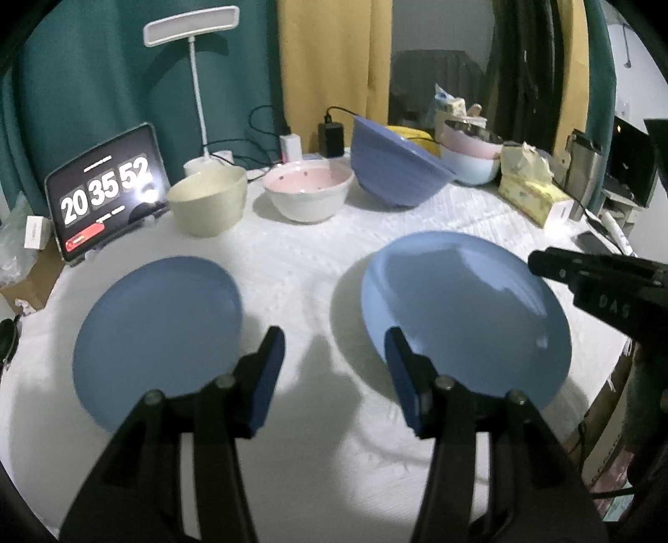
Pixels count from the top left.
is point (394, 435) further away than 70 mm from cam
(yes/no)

yes

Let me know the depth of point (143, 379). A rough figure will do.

162 mm

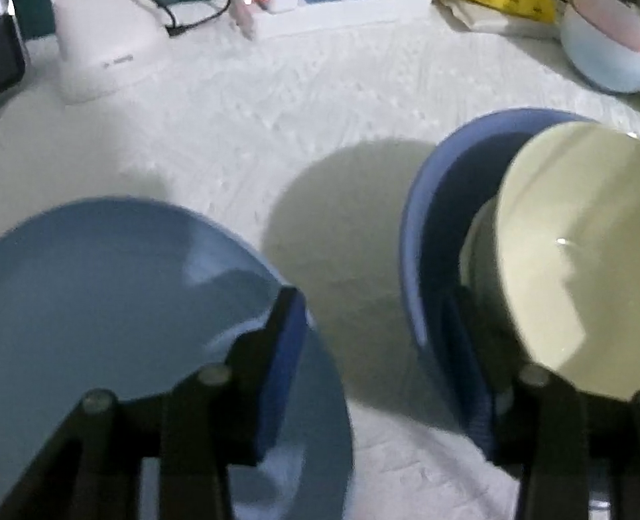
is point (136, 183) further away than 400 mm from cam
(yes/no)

no

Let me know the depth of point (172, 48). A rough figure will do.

304 mm

